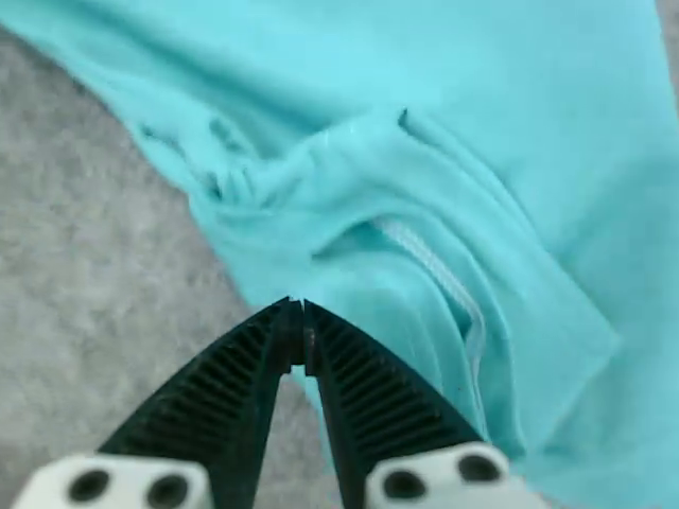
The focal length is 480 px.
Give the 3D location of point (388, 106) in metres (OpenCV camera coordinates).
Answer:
(0.015, -0.039, 0.133)

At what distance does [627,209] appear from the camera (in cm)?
13.8

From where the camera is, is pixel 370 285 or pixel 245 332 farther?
pixel 370 285

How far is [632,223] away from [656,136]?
0.081 feet

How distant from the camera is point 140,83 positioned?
132 millimetres

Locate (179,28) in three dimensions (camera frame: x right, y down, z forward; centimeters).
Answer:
(-4.1, -5.9, 12.9)

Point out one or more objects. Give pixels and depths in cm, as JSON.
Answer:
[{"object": "collar folds", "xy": [424, 255], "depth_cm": 14.7}, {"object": "teal shirt", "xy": [446, 159], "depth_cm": 13.5}]

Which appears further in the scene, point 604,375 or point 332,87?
point 604,375

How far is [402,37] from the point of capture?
129mm

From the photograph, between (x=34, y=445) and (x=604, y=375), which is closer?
(x=604, y=375)

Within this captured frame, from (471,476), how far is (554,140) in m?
0.095

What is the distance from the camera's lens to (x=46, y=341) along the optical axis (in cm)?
19.3

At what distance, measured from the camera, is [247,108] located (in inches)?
5.46

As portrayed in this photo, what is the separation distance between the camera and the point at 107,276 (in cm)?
17.6

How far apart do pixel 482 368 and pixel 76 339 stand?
0.154 meters

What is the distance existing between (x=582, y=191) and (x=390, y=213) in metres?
0.054

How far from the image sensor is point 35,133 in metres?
0.152

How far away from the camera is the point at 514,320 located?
150 mm
